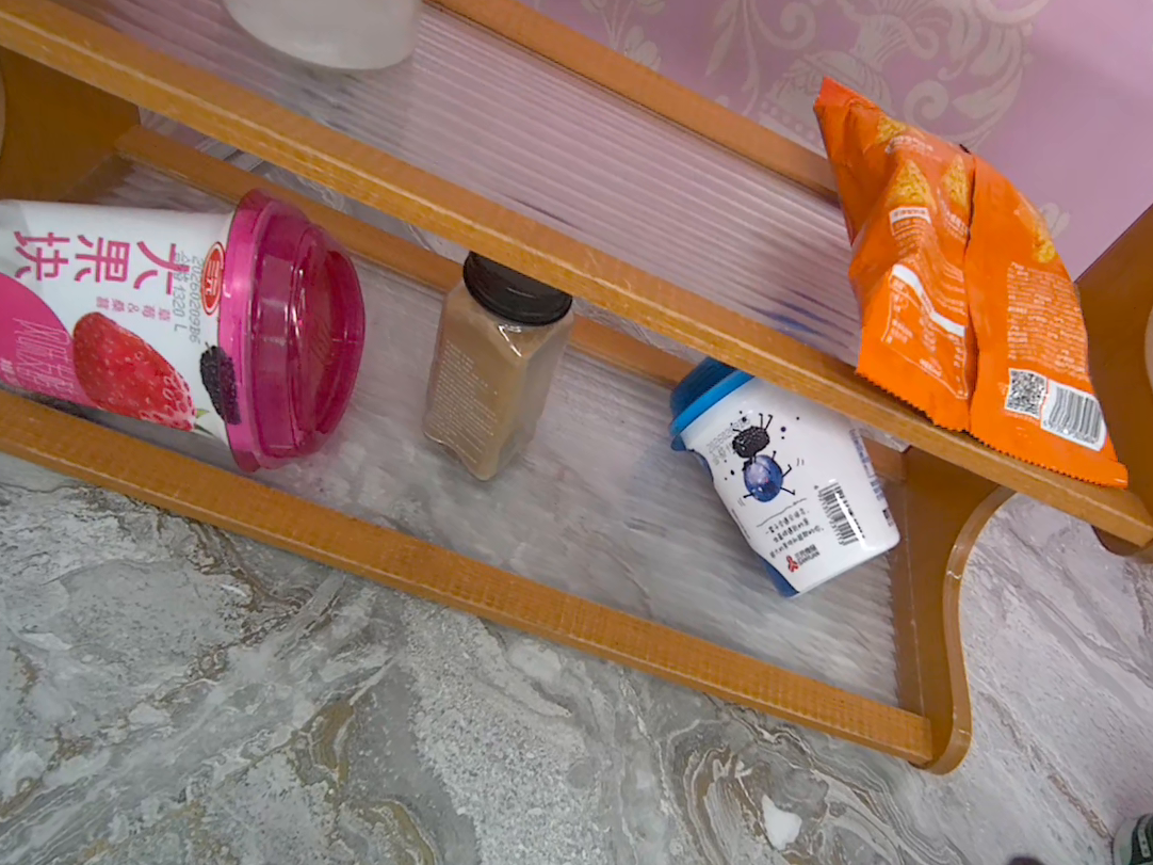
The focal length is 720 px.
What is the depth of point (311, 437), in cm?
28.5
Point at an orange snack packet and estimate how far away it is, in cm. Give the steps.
Position in the image: (900, 173)
Opposite edges: (891, 119), (940, 424)
Size in pixels = √((940 - 891)² + (424 - 119)²) = 309 px
Actual size ≈ 11.3 cm
Depth = focal length · actual size / size in pixels = 720 · 11.3 / 309 = 26.3 cm
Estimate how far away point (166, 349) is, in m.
0.254
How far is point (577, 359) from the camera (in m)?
0.418
